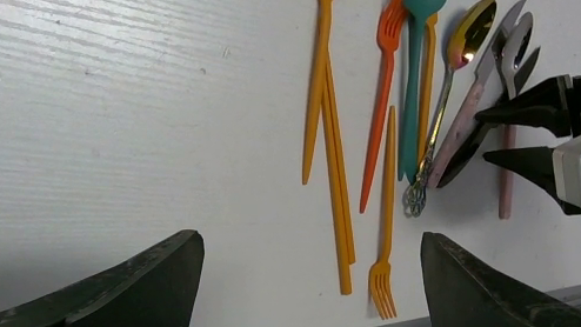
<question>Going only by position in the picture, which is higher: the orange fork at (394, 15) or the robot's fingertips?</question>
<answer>the orange fork at (394, 15)</answer>
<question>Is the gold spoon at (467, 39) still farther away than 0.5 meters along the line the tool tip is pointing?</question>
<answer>no</answer>
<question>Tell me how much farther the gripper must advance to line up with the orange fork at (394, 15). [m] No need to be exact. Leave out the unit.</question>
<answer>0.26</answer>
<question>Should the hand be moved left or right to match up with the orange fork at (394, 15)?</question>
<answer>right</answer>
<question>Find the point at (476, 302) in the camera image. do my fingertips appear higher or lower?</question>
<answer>higher</answer>
